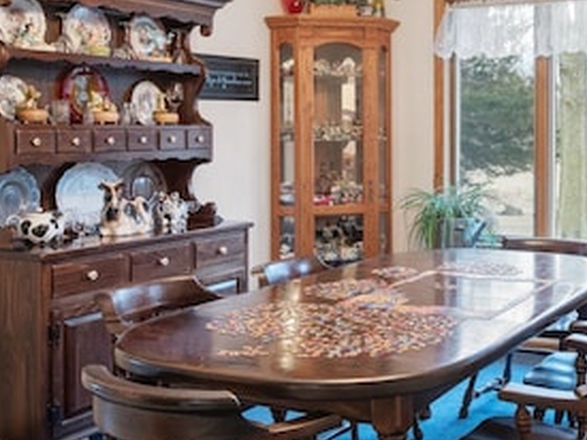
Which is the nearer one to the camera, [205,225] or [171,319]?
[171,319]

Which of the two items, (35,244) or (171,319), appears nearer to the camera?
(171,319)

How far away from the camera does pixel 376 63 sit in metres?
5.26

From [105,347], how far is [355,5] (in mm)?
2660

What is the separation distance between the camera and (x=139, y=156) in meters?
4.06

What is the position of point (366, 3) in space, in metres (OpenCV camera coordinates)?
(0.45, -1.36, 5.25)

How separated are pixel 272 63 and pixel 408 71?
0.89m

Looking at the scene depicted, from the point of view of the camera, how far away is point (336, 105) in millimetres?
5300

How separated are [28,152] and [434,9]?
2.82m

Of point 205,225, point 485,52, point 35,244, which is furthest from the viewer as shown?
point 485,52

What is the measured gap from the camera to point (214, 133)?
16.1 feet

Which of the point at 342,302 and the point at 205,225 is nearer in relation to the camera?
the point at 342,302

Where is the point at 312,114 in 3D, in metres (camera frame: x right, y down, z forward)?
(0.12, -0.65, 5.21)

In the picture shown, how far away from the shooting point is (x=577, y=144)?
5.00 metres

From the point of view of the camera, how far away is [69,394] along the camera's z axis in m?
3.60

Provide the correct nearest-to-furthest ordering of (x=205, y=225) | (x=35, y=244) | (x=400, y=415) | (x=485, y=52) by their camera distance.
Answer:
1. (x=400, y=415)
2. (x=35, y=244)
3. (x=205, y=225)
4. (x=485, y=52)

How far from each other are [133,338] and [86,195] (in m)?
1.75

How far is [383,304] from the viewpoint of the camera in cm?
280

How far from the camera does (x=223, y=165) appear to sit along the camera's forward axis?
16.4 feet

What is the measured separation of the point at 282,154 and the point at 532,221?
1.61 m

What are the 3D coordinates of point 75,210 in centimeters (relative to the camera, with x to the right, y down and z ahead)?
(-98, -5, 406)

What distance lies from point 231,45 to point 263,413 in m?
2.10

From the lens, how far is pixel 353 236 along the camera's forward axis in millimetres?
5382
